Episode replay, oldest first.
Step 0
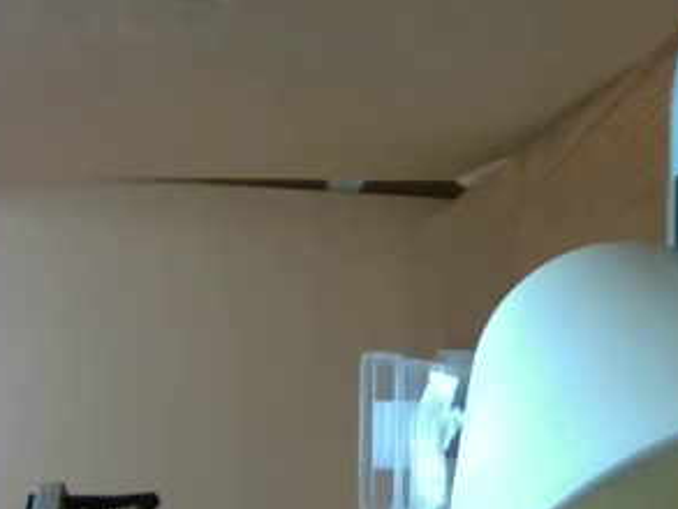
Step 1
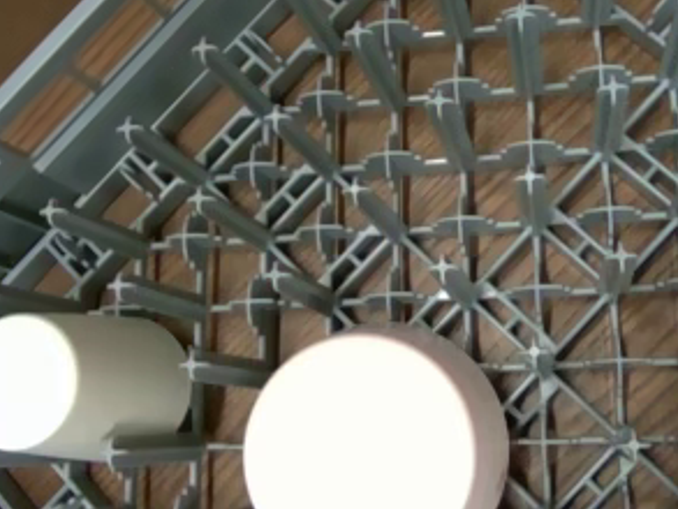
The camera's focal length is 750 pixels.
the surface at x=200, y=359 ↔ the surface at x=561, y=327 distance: 17.5 centimetres
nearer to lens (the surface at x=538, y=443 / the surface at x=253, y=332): the surface at x=538, y=443
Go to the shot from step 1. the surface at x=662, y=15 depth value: 38.0 centimetres
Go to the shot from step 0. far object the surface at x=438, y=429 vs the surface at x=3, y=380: the surface at x=3, y=380
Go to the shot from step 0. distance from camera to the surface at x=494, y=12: 37.3 centimetres
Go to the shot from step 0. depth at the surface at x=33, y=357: 118.4 centimetres
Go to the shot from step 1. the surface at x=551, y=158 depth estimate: 38.5 centimetres
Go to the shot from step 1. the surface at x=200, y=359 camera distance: 34.6 centimetres
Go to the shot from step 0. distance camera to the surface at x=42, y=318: 118.8 centimetres
